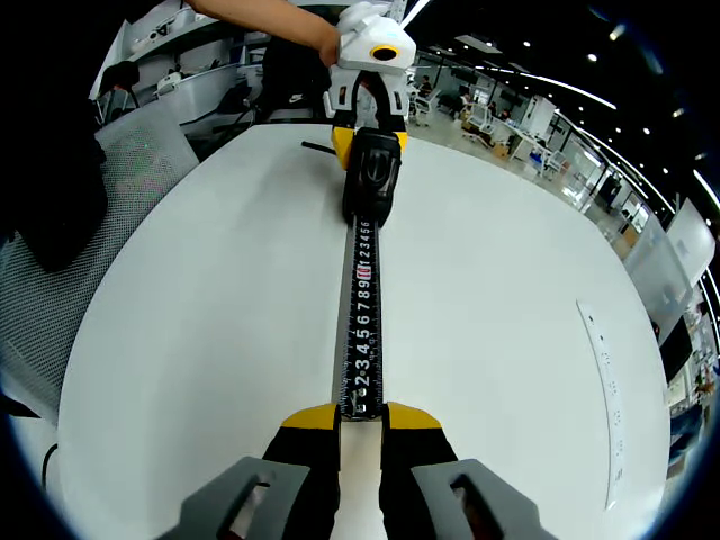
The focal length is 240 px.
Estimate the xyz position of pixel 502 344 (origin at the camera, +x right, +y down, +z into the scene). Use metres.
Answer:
(0.115, 0.048, 0.168)

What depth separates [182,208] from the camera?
20.8 centimetres

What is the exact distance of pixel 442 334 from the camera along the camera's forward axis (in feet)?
0.55

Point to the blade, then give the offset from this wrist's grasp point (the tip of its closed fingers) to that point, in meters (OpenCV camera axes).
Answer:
(361,327), offset (-0.005, -0.037, 0.019)

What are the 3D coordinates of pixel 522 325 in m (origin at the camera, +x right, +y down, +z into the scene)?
(0.149, 0.036, 0.184)

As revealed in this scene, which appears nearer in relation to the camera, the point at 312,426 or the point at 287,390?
the point at 312,426

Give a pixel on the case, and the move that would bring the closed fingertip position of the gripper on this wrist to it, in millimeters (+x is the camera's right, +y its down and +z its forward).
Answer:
(370,174), offset (3, -161, 68)

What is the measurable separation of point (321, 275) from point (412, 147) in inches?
15.28

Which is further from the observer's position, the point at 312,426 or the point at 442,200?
the point at 442,200

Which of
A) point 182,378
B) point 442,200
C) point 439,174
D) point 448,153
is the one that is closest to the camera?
point 182,378

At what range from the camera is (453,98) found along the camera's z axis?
149.77 inches

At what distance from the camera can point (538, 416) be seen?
13.2cm

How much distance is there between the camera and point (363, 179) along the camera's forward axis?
0.643 ft

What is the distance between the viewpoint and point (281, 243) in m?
0.20

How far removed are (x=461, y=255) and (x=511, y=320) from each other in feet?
0.26

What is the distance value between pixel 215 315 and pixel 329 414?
111 millimetres

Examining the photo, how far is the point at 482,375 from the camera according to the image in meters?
0.15

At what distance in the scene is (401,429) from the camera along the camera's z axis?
0.08m

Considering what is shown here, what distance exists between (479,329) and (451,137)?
166.00 inches
